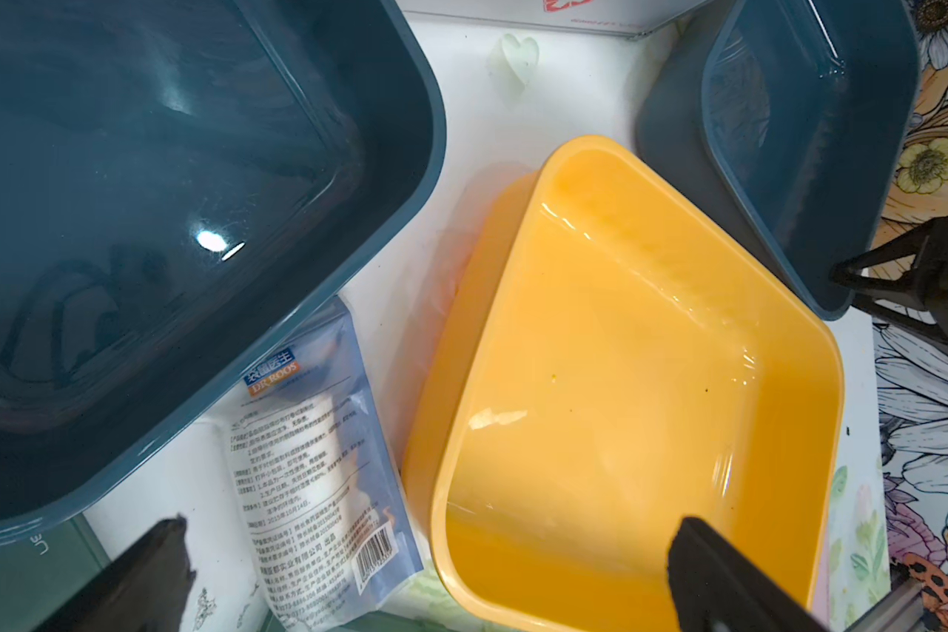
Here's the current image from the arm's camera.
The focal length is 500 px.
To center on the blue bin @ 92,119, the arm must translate left.
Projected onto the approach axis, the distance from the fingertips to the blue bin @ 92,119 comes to 17.0 cm.
